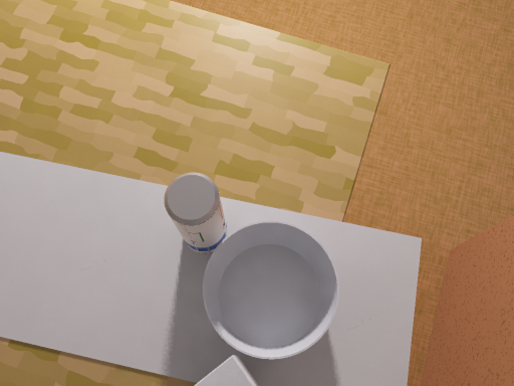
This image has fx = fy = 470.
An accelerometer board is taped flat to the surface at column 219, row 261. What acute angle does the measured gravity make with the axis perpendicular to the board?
81 deg
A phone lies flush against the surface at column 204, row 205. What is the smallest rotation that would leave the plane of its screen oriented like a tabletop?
0 deg
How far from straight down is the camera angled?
19 deg
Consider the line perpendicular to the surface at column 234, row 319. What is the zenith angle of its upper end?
0 deg
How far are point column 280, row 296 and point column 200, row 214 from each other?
160 mm
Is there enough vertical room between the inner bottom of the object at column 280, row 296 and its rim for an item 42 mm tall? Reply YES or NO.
YES
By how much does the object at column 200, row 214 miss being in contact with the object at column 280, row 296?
10 mm
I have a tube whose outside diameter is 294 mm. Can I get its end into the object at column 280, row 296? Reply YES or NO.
NO
